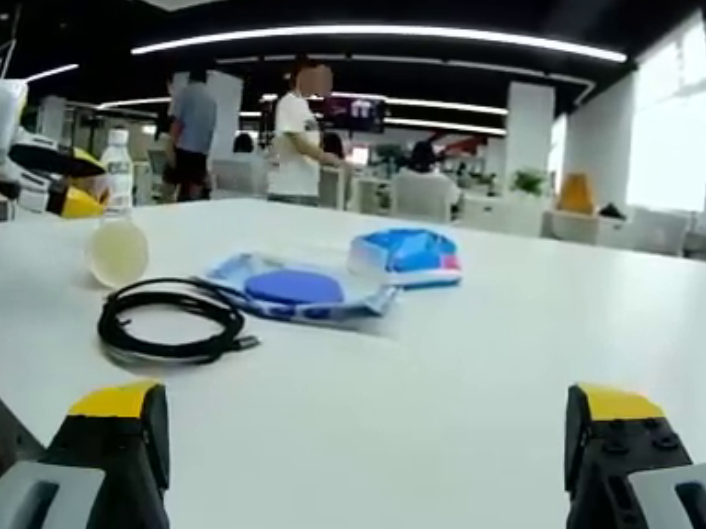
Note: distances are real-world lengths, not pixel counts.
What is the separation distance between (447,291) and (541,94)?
16.893 ft

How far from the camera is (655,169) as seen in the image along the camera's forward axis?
2589 mm

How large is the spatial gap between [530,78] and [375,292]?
5.303m

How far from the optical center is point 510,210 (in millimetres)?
3162

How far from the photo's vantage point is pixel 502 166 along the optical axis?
4786 mm

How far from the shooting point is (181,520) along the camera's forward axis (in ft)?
0.427

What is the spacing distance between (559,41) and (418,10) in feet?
5.415

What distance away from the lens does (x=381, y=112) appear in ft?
15.467

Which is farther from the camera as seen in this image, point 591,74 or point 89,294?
point 591,74

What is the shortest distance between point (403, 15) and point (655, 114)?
9.390 feet

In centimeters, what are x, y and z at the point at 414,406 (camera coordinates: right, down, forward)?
(4.1, 9.7, 24.9)

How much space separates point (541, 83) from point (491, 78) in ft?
2.343

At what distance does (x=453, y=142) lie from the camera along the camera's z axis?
4.829 m

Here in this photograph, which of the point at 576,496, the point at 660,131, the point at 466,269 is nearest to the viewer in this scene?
the point at 576,496

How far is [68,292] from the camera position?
331 millimetres

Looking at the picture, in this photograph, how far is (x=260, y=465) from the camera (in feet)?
0.586

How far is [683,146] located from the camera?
2.162 metres

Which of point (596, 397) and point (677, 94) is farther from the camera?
point (677, 94)

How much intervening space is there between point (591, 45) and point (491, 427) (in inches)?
185.90

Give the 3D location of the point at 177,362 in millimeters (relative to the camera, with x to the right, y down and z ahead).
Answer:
(-129, 76, 262)

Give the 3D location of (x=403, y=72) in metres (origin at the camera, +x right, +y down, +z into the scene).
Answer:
(0.691, -2.579, 4.751)

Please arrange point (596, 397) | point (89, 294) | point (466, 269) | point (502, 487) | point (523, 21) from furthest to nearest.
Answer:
point (523, 21)
point (466, 269)
point (89, 294)
point (502, 487)
point (596, 397)

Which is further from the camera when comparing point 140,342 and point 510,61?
point 510,61
